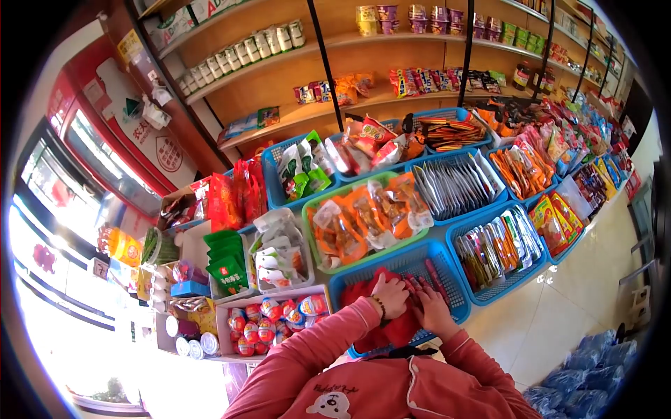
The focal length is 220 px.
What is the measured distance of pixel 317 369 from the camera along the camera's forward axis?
12.19 inches

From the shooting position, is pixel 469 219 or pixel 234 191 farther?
pixel 234 191

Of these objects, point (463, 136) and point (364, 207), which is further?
point (463, 136)

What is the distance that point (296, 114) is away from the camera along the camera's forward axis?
146.5 cm

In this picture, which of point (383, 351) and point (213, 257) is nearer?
point (383, 351)

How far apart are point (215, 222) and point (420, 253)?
27.32 inches

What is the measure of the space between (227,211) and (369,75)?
1353 millimetres

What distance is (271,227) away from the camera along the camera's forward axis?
1.856 ft

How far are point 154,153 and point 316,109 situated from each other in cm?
135.3

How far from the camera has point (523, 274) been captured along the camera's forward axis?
17.70 inches

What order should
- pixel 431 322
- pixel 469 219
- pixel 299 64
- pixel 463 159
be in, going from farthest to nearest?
pixel 299 64 → pixel 463 159 → pixel 469 219 → pixel 431 322

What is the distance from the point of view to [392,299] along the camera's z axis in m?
0.43

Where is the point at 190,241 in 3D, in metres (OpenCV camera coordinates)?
(-0.595, 0.121, 0.701)

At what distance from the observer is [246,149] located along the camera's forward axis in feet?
6.00

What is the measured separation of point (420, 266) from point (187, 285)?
73.4cm

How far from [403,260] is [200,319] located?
0.71 metres

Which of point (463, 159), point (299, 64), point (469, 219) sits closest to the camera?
point (469, 219)

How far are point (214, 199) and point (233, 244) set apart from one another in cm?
26.0

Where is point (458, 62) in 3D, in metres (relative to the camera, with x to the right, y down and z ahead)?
(0.957, -1.202, 1.232)

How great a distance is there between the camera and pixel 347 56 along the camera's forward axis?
1.33 m

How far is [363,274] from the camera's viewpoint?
1.861 ft

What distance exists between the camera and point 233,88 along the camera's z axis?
126.8 centimetres

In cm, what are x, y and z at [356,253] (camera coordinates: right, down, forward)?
(4.3, 11.2, 56.4)
